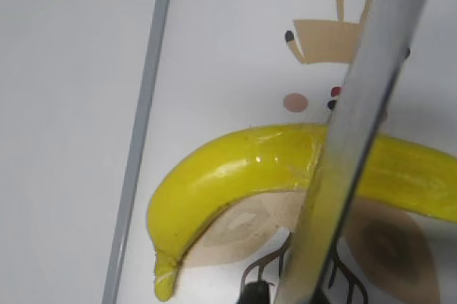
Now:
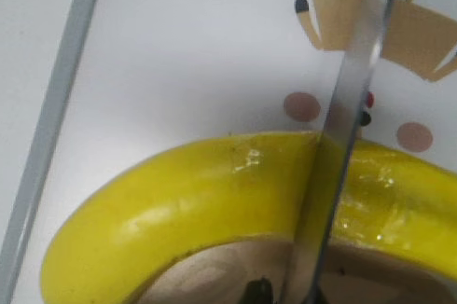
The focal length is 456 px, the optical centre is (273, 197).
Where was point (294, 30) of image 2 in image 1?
[285, 54]
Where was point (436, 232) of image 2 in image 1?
[374, 167]
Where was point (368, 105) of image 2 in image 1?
[340, 96]
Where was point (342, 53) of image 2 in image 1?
[319, 64]
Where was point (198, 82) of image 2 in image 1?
[228, 95]
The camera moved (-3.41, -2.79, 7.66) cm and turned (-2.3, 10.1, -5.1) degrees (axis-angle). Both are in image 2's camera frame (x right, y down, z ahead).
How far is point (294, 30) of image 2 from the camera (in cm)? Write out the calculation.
Match in image 1: (285, 54)
Lens distortion: small
Without the rotation = (285, 54) rotated by (2.3, -10.1, 5.1) degrees = (218, 30)
Disparity in x = 218 − 294 = -76 px
Pixels from centre = 218 − 273 = -55 px
Depth = (focal length × move right − pixels from centre × move ahead) ÷ disparity = (456 × (-3.41) − (-55) × 7.66) ÷ (-76) = (-1554.96 − (-421.3)) ÷ (-76) = -1133.66 ÷ (-76) = 14.9 cm
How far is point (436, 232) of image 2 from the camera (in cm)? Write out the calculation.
Match in image 1: (374, 167)
Lens distortion: small
Without the rotation = (374, 167) rotated by (2.3, -10.1, 5.1) degrees = (295, 155)
Disparity in x = 295 − 436 = -141 px
Pixels from centre = 295 − 273 = 22 px
Depth = (focal length × move right − pixels from centre × move ahead) ÷ disparity = (456 × (-3.41) − 22 × 7.66) ÷ (-141) = (-1554.96 − 168.52) ÷ (-141) = -1723.48 ÷ (-141) = 12.2 cm
